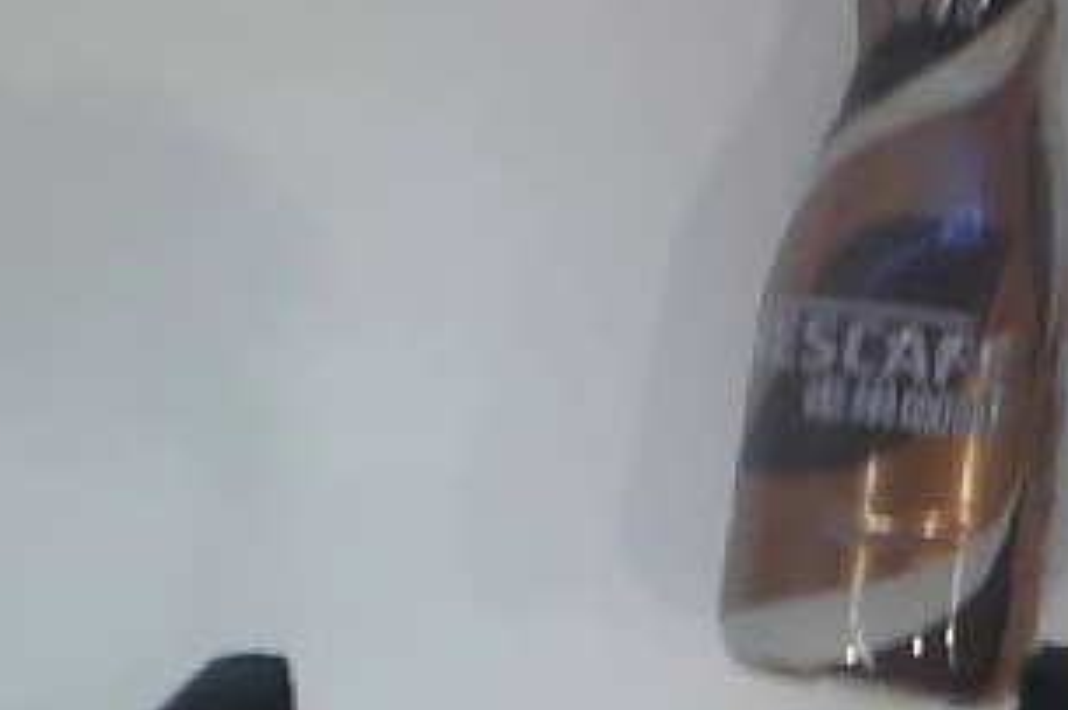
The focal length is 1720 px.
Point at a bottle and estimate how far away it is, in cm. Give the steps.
Pixel: (898, 463)
Opposite edges: (782, 245), (1063, 283)
Apparent size = sqrt((1063 - 782)^2 + (283 - 245)^2) = 284 px
True size: about 5.1 cm
Depth = focal length * true size / apparent size = 1720 * 5.1 / 284 = 30.9 cm
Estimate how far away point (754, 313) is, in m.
0.36
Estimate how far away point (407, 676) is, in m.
0.36
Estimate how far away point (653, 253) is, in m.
0.36
